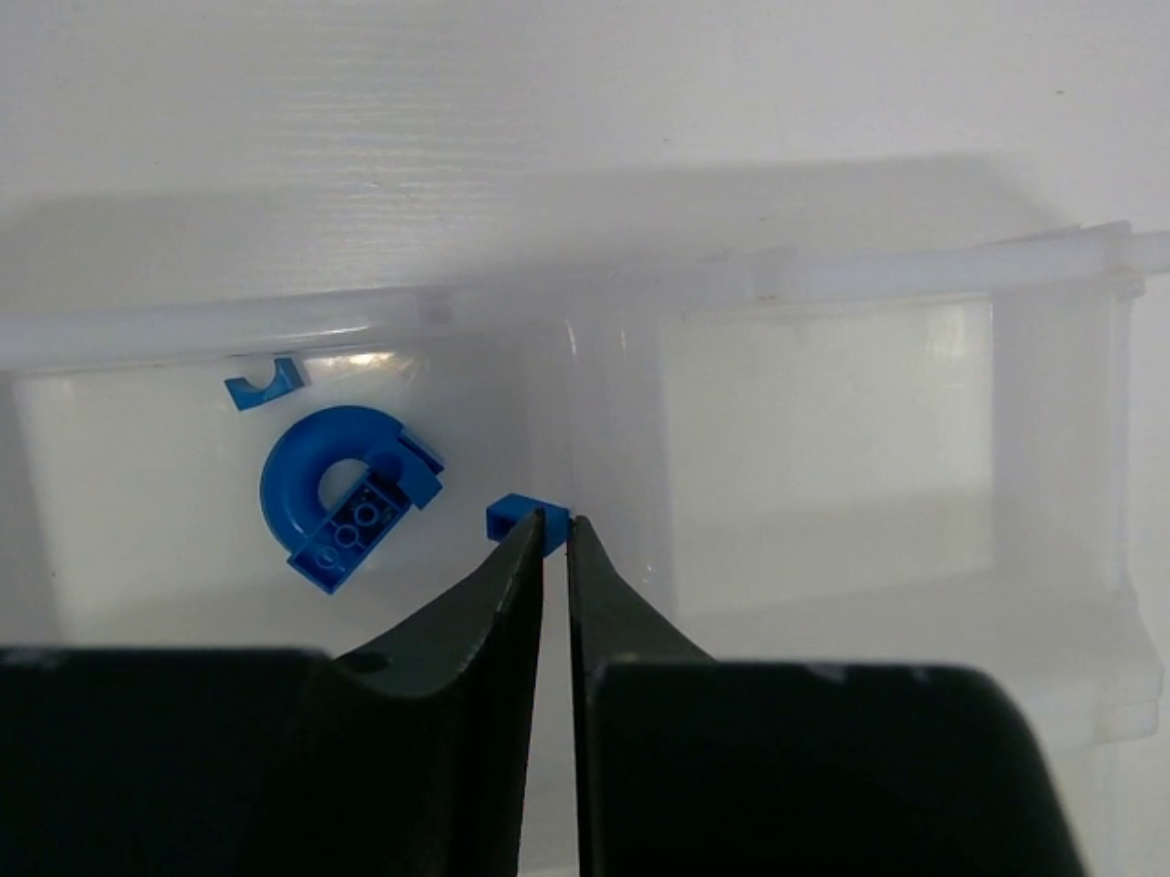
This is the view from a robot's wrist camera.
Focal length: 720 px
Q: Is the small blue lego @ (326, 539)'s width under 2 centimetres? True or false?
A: False.
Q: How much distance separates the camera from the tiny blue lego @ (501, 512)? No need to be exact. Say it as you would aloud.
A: Twenty centimetres.
